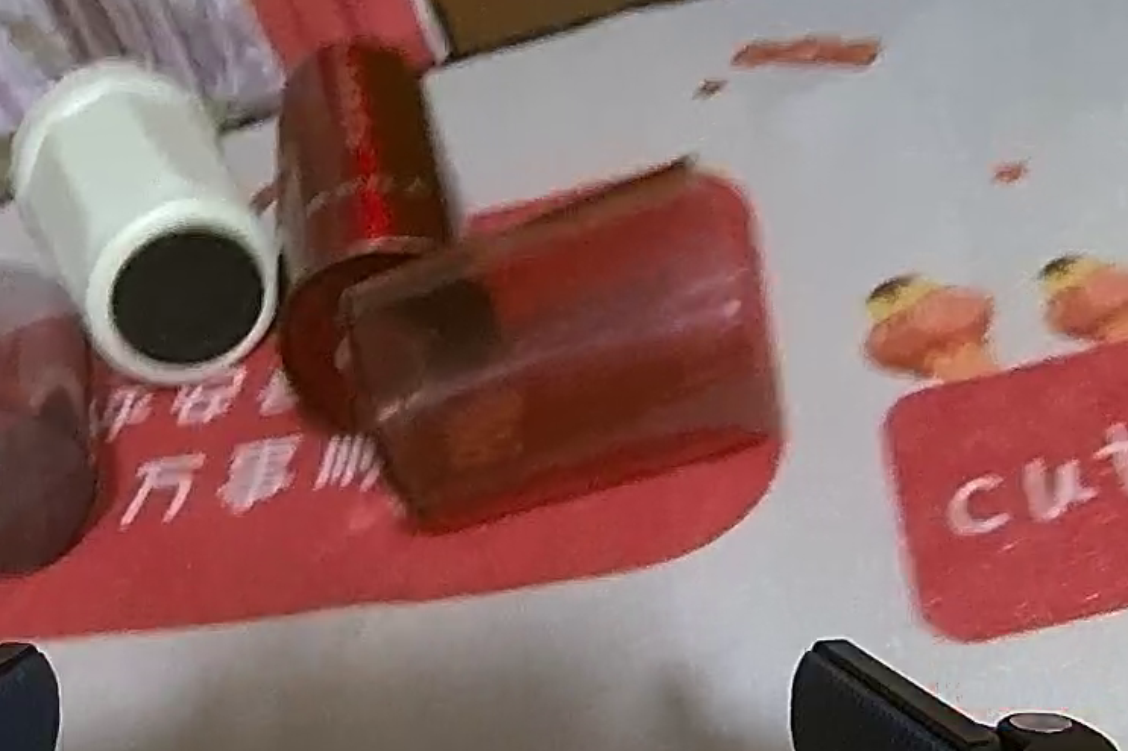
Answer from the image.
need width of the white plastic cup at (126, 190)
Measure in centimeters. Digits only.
6.6
